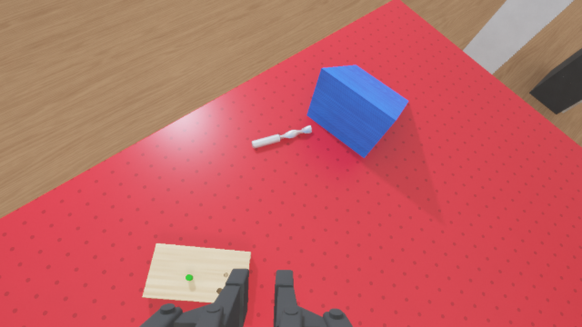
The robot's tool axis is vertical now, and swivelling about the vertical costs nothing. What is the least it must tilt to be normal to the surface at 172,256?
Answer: 0°
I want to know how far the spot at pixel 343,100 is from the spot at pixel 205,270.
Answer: 9 inches
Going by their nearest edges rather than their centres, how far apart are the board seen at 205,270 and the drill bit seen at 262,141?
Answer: 5 inches
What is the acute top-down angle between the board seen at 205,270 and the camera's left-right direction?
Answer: 4°
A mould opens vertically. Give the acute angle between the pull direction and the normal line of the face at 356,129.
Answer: 90°
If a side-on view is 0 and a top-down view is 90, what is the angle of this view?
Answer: 65°
